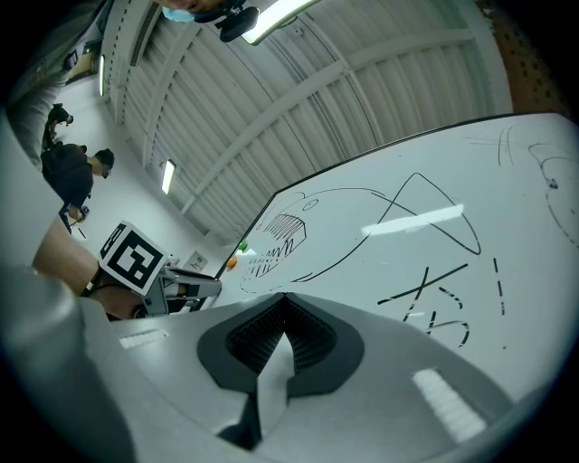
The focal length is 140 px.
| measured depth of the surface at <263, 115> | 126.7 cm |
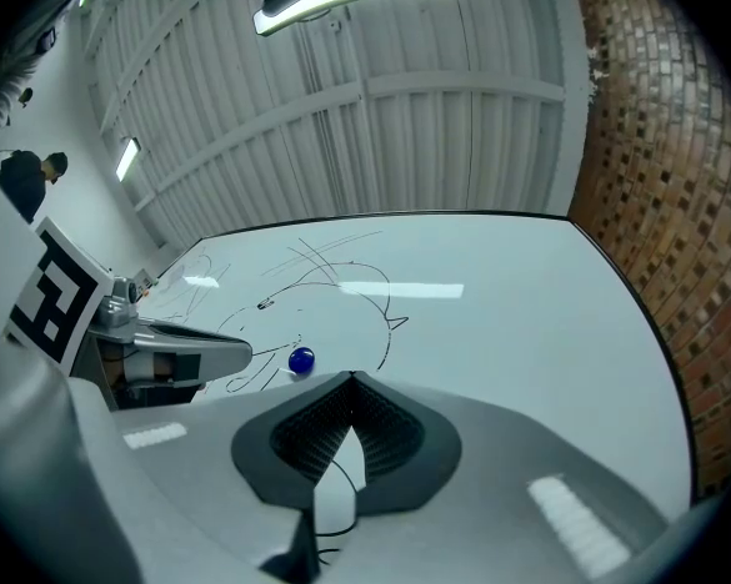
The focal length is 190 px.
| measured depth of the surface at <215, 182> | 160.1 cm |
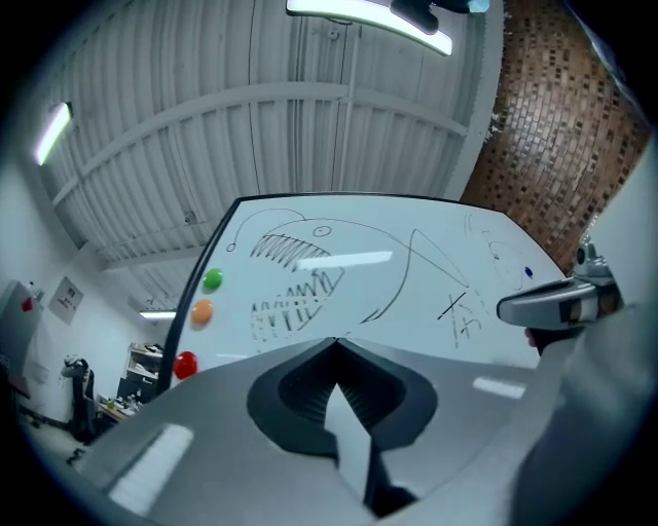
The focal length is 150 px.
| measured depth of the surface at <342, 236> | 26.1 cm |
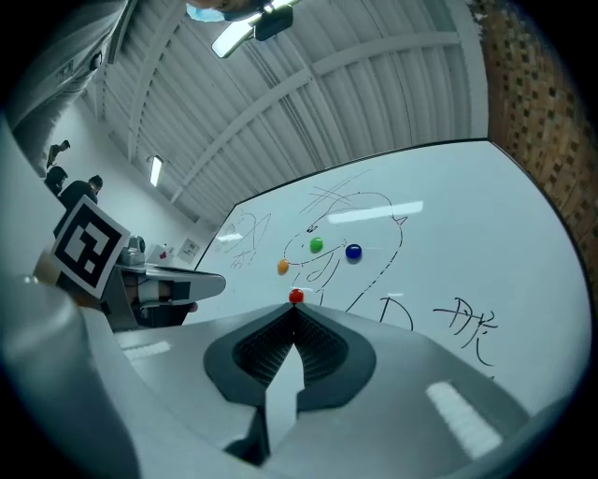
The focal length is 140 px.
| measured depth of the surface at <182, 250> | 320.4 cm |
